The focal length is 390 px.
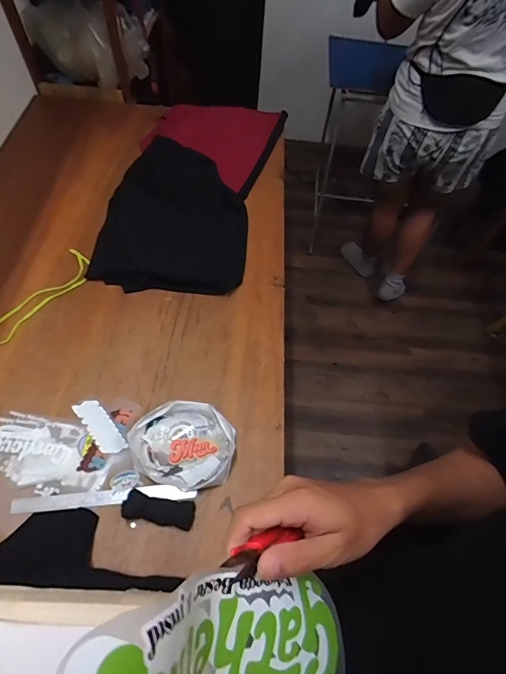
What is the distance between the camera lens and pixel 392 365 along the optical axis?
188.8cm

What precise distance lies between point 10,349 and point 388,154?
4.628ft

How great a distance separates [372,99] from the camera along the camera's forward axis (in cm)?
164.3

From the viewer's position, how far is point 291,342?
183.3cm

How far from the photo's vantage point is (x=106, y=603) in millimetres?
521

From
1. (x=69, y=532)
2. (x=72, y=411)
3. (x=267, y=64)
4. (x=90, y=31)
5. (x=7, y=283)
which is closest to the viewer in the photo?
(x=69, y=532)

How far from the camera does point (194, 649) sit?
218mm

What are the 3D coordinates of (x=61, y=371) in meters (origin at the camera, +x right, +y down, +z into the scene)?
(-0.422, 0.075, 0.856)

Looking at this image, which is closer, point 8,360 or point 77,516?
point 77,516

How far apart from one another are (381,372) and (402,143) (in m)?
0.985

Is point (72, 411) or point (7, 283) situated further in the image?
point (7, 283)

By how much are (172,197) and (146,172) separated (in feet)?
0.311

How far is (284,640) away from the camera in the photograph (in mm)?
262

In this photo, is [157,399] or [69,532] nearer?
[69,532]

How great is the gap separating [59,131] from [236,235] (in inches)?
30.32

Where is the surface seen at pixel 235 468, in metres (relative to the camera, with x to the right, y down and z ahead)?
(-0.036, 0.268, 0.788)

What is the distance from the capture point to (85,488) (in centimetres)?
73.7

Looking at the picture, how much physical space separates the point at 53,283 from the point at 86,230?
7.47 inches

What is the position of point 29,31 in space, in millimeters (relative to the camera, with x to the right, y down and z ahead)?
(-753, -1034, 1314)

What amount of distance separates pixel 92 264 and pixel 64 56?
867 millimetres

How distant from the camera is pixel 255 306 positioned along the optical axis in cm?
99.7

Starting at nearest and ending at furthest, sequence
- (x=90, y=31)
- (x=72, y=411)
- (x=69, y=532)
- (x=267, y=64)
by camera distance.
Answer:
(x=69, y=532)
(x=72, y=411)
(x=90, y=31)
(x=267, y=64)

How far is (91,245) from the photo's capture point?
103.6 centimetres
